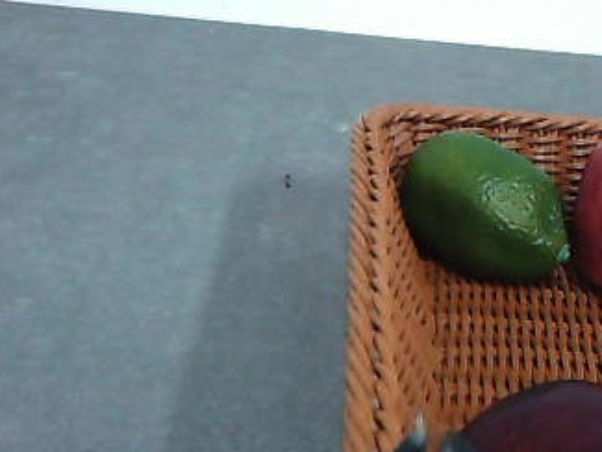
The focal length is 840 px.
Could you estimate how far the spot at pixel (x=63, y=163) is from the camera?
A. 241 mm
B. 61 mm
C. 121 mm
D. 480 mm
D.
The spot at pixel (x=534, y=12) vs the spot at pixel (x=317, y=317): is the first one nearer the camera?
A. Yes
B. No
B.
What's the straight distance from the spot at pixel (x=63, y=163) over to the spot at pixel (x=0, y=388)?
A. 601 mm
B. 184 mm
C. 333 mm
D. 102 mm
B.
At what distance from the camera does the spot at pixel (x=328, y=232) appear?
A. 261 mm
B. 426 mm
B.
